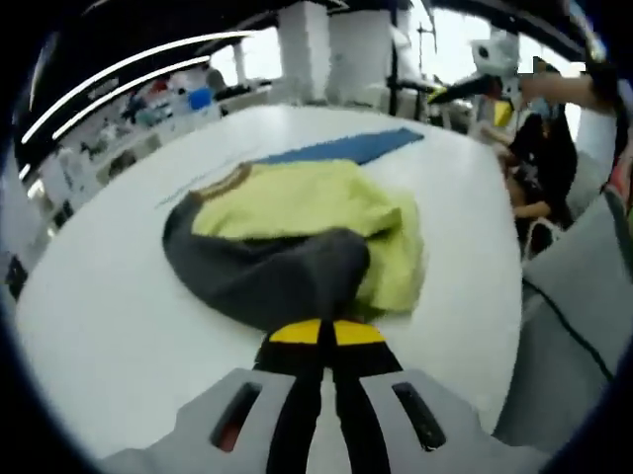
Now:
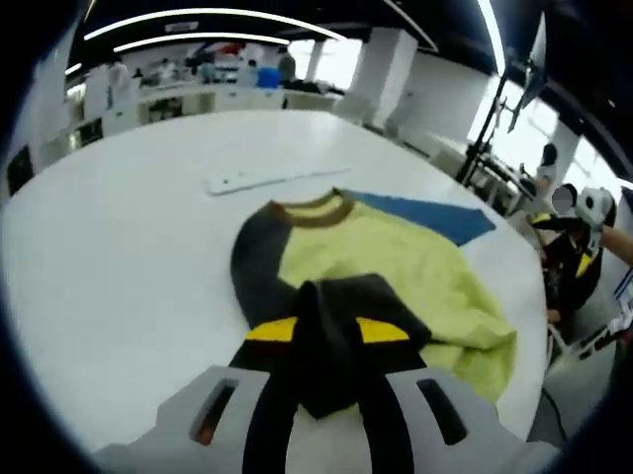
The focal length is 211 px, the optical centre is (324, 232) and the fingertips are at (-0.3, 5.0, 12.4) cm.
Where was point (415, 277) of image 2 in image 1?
[308, 199]
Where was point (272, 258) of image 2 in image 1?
[189, 225]
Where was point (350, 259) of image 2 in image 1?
[251, 204]
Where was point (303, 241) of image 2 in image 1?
[212, 207]
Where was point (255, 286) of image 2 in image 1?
[182, 251]
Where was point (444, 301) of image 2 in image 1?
[332, 208]
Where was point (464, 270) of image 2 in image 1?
[353, 177]
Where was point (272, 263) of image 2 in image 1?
[189, 228]
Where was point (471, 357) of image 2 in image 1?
[370, 250]
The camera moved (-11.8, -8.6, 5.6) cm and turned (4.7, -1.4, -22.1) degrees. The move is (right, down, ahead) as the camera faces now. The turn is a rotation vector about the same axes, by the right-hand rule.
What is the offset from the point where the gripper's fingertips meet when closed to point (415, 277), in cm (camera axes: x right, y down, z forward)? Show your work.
In image 1: (308, 199)
Lens distortion: too large to triangulate
Depth ≈ 23.0 cm
Right of the camera ≈ 10.9 cm
Down from the camera ≈ 5.4 cm
From the fingertips = (right, down, depth) - fingertips = (10.9, 5.4, 23.0) - (-0.3, 5.0, 12.4) = (11.2, 0.4, 10.6) cm
Is that point where the fingertips would close? no
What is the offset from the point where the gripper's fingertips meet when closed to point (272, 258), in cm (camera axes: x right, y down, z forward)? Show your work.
In image 1: (189, 225)
Lens distortion: too large to triangulate
Depth ≈ 20.8 cm
Right of the camera ≈ -5.3 cm
Down from the camera ≈ 2.6 cm
From the fingertips = (right, down, depth) - fingertips = (-5.3, 2.6, 20.8) - (-0.3, 5.0, 12.4) = (-5.0, -2.4, 8.4) cm
Is that point where the fingertips would close? no
